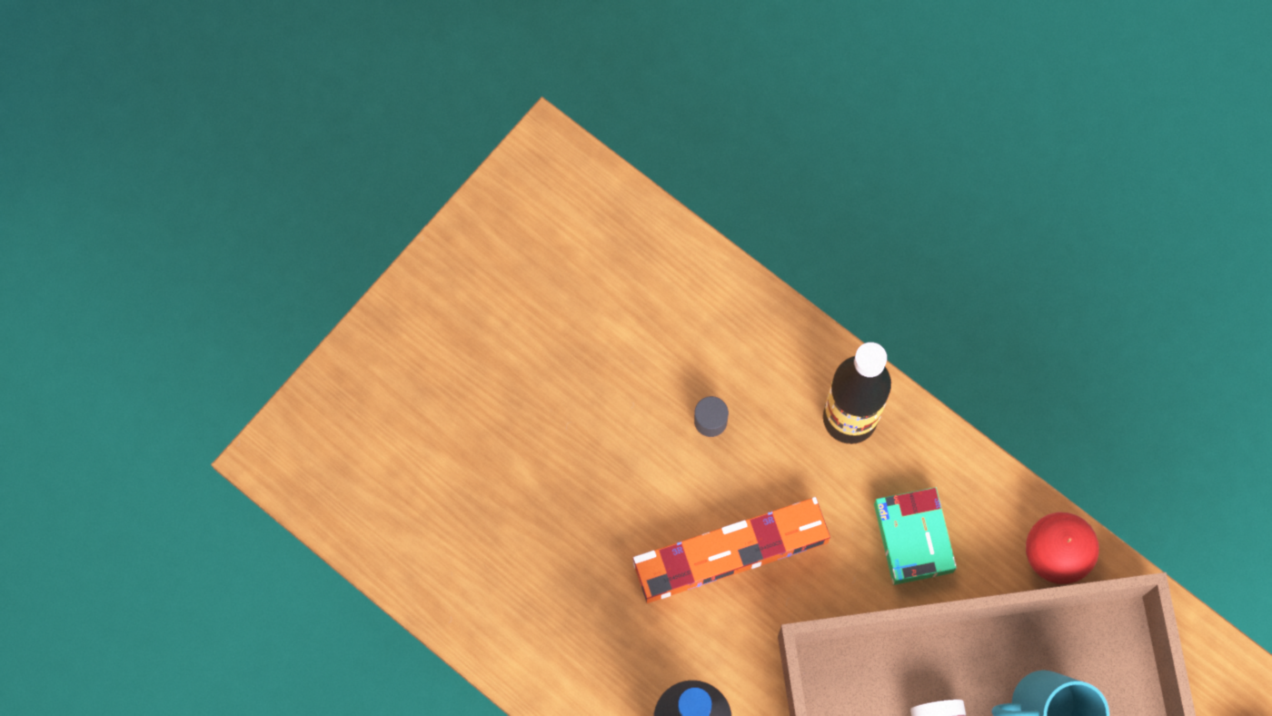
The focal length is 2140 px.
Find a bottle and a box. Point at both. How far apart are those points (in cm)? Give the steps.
Bottle: at (858, 395), depth: about 217.2 cm
Box: at (914, 536), depth: about 226.8 cm
Offset across the image: about 16.6 cm
Depth offset = 226.8 - 217.2 = 9.6 cm
Straight-line distance = sqrt(offset across the image^2 + depth offset^2) = sqrt(16.6^2 + 9.6^2) = 19.2 cm
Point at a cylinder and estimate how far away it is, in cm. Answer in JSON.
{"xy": [710, 416], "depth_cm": 229.7}
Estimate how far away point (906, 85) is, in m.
3.231
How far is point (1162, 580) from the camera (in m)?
2.205
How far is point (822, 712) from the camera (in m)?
2.241
